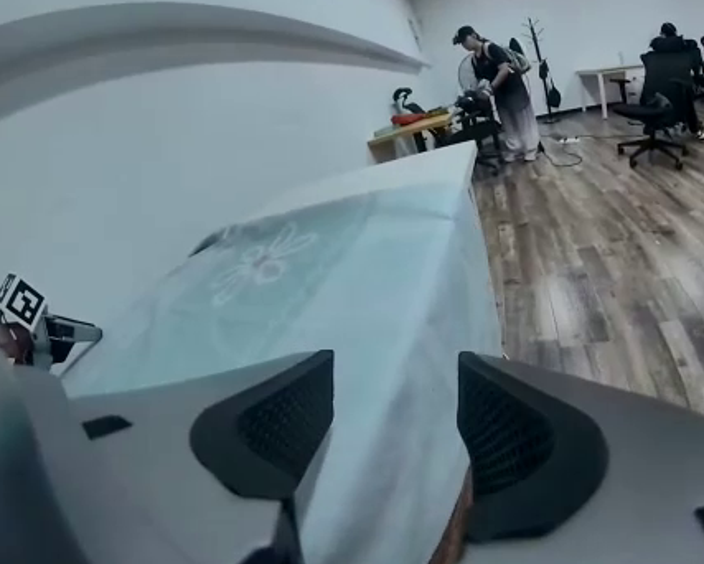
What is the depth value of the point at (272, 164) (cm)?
98 centimetres

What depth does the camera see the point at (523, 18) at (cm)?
192 centimetres

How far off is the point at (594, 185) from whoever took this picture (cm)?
117 centimetres

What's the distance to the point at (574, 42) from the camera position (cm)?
174 centimetres

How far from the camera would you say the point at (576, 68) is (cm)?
201 centimetres

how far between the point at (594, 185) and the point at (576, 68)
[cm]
332 centimetres

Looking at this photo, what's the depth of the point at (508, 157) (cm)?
210 centimetres

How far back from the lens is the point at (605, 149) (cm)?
139 centimetres

